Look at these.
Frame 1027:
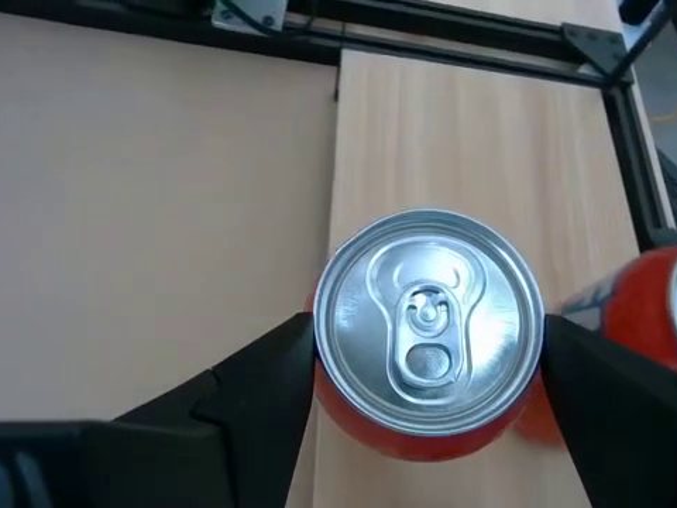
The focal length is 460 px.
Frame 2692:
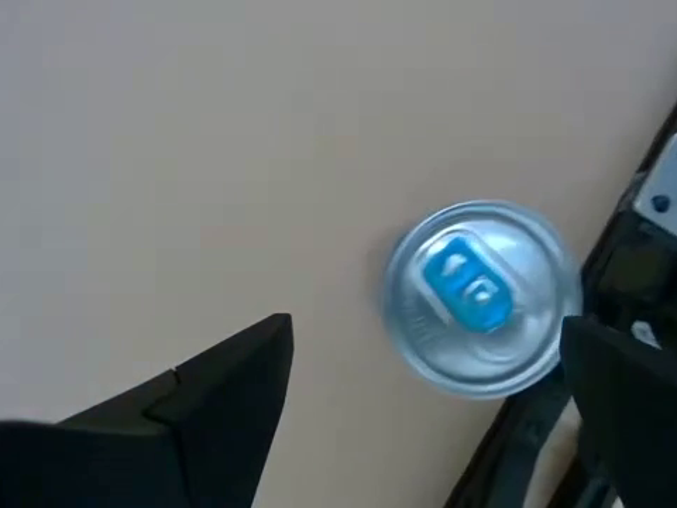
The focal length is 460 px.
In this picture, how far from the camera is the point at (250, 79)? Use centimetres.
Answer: Close to 25.2cm.
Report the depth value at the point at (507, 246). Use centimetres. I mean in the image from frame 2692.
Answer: Maybe 22.2cm.
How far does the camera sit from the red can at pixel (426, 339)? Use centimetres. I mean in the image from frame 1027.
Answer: Roughly 9.9cm.
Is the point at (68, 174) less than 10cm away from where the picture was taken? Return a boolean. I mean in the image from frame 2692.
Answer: False
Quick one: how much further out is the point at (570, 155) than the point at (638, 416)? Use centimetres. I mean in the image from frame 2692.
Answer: It's 17.1cm farther away.
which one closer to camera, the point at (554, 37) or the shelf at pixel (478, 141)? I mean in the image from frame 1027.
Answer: Closer: the shelf at pixel (478, 141)
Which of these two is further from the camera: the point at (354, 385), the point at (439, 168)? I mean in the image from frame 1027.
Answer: It would be the point at (439, 168).
